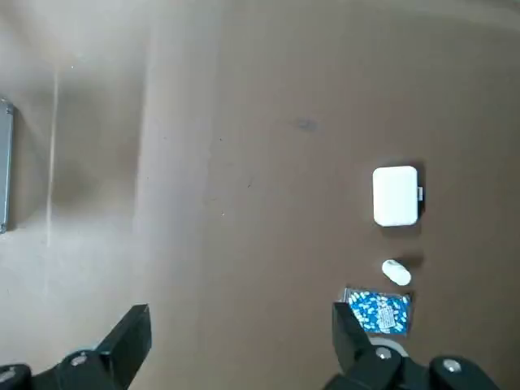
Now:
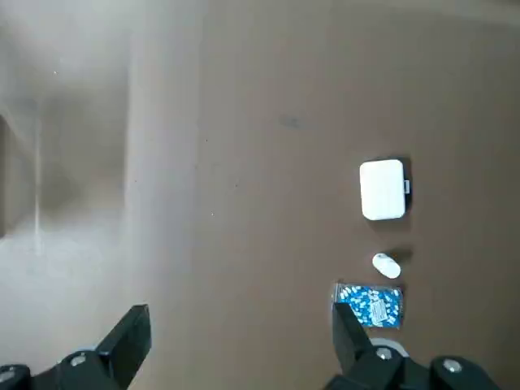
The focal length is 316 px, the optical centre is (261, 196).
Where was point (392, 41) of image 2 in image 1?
[410, 46]
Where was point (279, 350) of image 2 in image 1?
[284, 353]
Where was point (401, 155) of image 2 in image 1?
[415, 162]
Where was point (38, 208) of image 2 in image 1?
[50, 202]
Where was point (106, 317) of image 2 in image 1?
[112, 313]
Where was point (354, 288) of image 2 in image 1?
[363, 294]
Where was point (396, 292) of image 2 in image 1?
[404, 299]
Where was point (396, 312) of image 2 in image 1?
[403, 319]
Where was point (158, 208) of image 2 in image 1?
[169, 206]
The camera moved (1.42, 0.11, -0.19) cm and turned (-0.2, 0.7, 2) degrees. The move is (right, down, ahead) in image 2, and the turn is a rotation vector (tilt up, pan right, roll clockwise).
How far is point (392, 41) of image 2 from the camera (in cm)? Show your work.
Match in image 1: (410, 46)
Lens distortion: small
With the camera's turn undone = (410, 46) rotated by (0.2, -0.7, -2) degrees = (400, 40)
Shift in x = 400 - 392 = 8 px, too small to triangulate
Depth by eye: about 58.1 cm
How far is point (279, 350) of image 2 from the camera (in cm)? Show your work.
Match in image 1: (284, 353)
Lens distortion: small
With the camera's turn undone = (284, 353) rotated by (0.2, -0.7, -2) degrees = (286, 351)
Shift in x = 286 - 279 = 7 px, too small to triangulate
Depth by eye: about 64.0 cm
